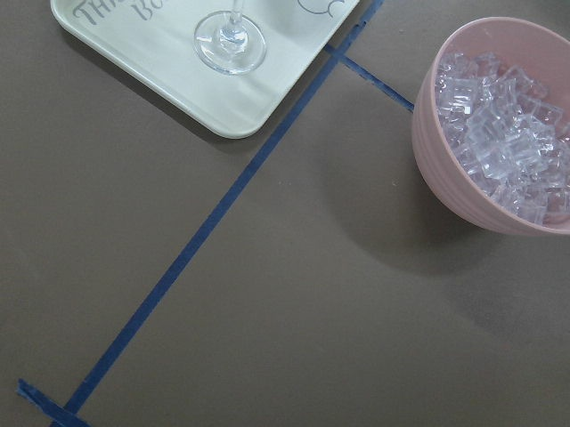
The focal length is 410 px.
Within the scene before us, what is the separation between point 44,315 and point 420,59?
435 millimetres

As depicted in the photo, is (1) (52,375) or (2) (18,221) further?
(2) (18,221)

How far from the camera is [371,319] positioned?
359 millimetres

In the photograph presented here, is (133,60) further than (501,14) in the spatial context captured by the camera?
No

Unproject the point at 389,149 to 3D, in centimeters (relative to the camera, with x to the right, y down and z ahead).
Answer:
(10.4, -6.7, 41.2)

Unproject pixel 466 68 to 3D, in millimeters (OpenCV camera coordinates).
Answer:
(165, -134, 377)

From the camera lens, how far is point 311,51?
1.382 ft

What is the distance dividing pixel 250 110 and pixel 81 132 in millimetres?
147

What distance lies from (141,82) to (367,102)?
0.716ft

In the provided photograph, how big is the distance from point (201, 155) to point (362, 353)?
22.0 cm

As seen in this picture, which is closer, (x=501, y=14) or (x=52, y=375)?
(x=52, y=375)

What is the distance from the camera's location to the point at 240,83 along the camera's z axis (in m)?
0.394

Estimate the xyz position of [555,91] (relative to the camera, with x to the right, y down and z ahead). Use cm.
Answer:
(26.1, -12.1, 39.9)

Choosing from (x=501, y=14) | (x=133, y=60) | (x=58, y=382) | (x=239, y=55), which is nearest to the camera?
(x=58, y=382)

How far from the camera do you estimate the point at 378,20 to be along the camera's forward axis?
457 mm

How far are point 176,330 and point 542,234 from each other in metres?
0.295

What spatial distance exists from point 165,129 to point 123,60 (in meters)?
0.076

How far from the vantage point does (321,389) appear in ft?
1.095

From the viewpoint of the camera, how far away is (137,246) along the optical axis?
33.2cm

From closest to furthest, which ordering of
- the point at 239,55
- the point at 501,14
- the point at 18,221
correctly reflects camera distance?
the point at 18,221 < the point at 239,55 < the point at 501,14

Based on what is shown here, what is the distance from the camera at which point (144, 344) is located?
31.3 centimetres

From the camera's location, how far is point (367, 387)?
13.47 inches

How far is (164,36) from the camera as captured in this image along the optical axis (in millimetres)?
390
